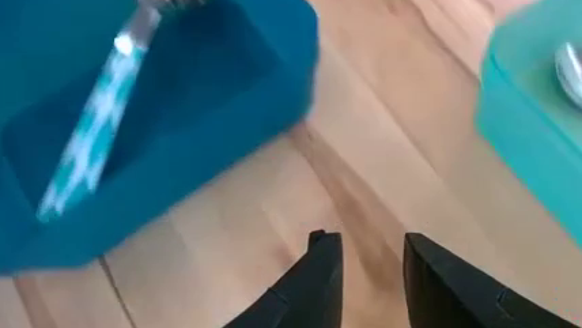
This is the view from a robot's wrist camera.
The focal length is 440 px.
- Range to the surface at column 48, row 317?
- I'd say 0.237 metres.
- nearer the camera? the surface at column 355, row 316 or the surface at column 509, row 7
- The surface at column 355, row 316 is nearer the lens.
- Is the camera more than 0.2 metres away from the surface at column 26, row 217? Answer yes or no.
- yes
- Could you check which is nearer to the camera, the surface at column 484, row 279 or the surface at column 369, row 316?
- The surface at column 484, row 279 is closest.
